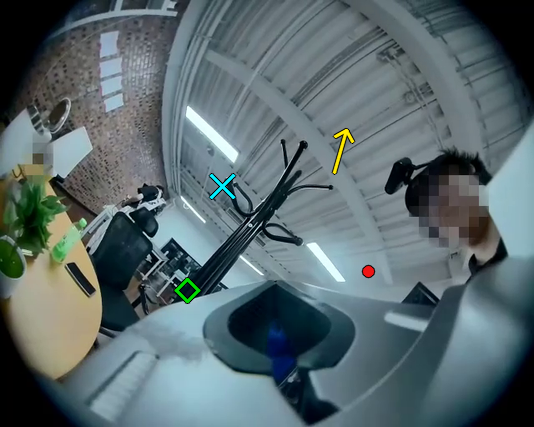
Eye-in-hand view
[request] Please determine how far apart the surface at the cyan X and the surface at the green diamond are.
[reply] 321 centimetres
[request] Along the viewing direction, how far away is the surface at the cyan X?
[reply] 306 centimetres
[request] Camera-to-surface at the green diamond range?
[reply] 21 centimetres
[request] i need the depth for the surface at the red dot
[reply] 247 centimetres
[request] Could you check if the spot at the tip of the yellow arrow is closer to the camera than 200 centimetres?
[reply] Yep
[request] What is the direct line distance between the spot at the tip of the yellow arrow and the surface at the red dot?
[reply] 304 centimetres
